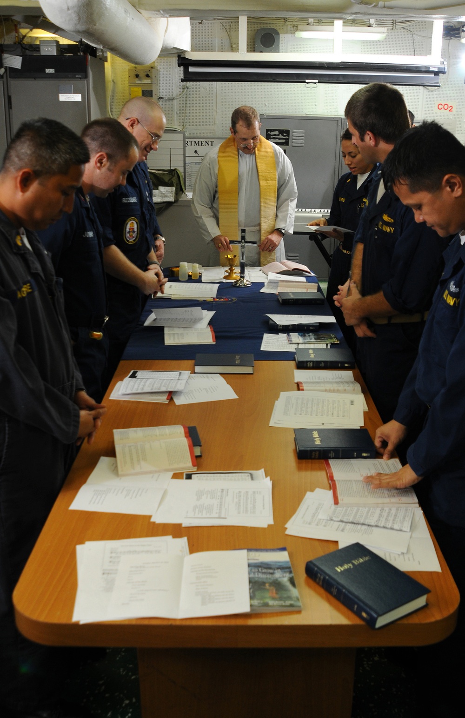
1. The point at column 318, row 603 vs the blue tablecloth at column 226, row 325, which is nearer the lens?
Between the point at column 318, row 603 and the blue tablecloth at column 226, row 325, the lens is nearest to the point at column 318, row 603.
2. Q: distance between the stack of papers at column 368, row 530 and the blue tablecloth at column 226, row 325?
A string stretched from the stack of papers at column 368, row 530 to the blue tablecloth at column 226, row 325 would measure 1.33 m.
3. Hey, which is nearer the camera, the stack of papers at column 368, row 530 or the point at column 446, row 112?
In the comparison between the stack of papers at column 368, row 530 and the point at column 446, row 112, the closer to the camera is the stack of papers at column 368, row 530.
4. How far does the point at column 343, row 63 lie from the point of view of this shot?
The point at column 343, row 63 has a depth from the camera of 4.60 m.
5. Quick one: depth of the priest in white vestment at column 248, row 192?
The depth of the priest in white vestment at column 248, row 192 is 4.45 m.
